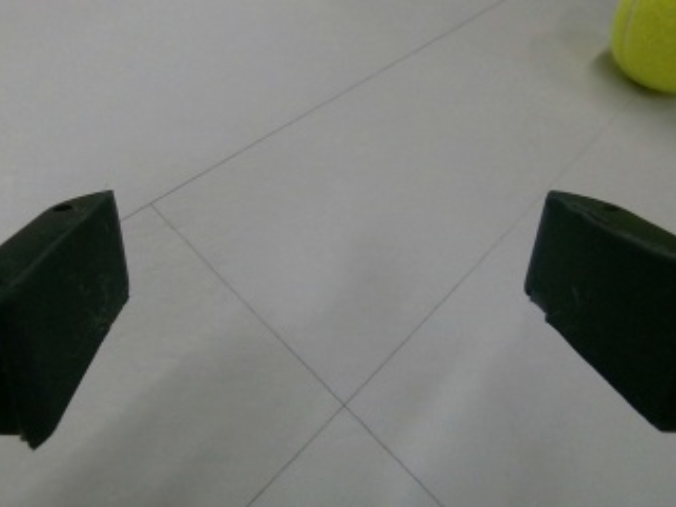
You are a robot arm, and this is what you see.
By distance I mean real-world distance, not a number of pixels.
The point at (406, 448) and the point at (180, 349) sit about 7cm from each other.
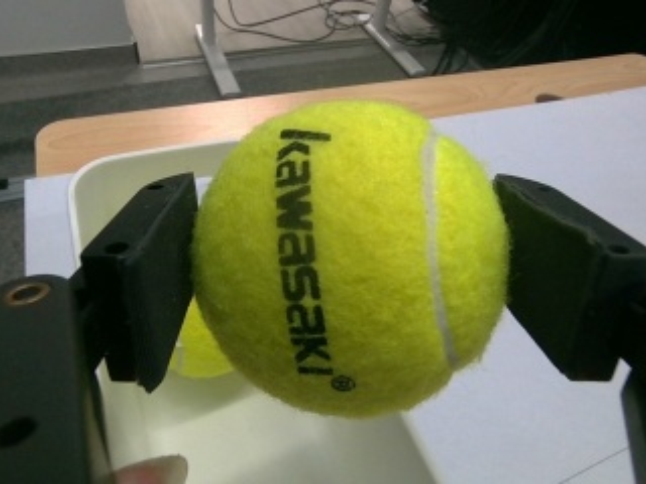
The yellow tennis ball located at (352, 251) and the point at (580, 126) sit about 50cm from each other.
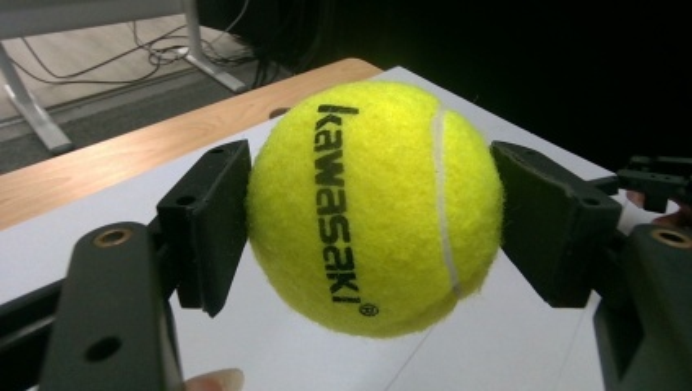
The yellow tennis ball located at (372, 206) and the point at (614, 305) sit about 5cm from each other.
